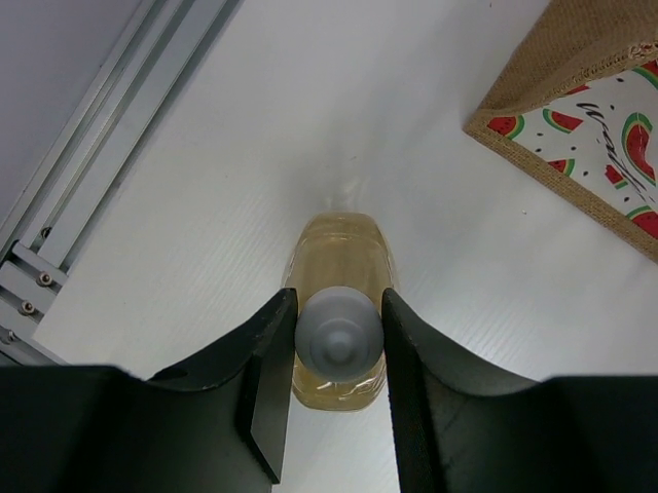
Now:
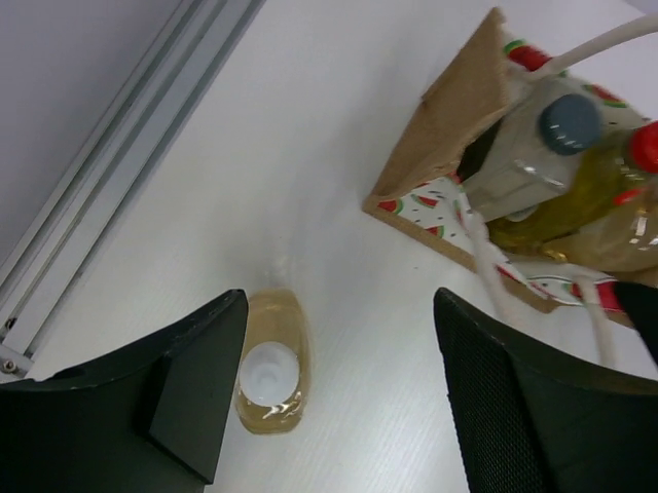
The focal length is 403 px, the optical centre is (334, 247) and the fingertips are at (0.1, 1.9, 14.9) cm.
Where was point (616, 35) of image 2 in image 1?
out of view
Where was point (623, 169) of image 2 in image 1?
out of view
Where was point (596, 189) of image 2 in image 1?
out of view
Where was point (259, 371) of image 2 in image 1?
[322, 333]
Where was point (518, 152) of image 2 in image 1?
out of view
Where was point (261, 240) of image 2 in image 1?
[327, 162]
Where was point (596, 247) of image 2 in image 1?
out of view
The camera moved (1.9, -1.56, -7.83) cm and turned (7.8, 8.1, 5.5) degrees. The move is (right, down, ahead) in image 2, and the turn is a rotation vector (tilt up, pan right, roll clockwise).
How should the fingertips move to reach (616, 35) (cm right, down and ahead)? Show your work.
Match in image 1: out of view, so can't triangulate
Estimated depth: about 21.9 cm
Right of the camera: about 15.5 cm
Down from the camera: about -11.7 cm
Offset = (right, down, depth) - fingertips = (15.5, -11.7, 21.9) - (0.1, 1.9, 14.9) = (15.4, -13.6, 7.0) cm
Would the fingertips close on that exact spot? no
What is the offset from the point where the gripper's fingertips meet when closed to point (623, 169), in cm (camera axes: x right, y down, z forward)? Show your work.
Match in image 1: out of view, so can't triangulate
Estimated depth: about 24.7 cm
Right of the camera: about 18.0 cm
Down from the camera: about -4.8 cm
Offset = (right, down, depth) - fingertips = (18.0, -4.8, 24.7) - (0.1, 1.9, 14.9) = (17.9, -6.7, 9.8) cm
Would the fingertips close on that exact spot? no
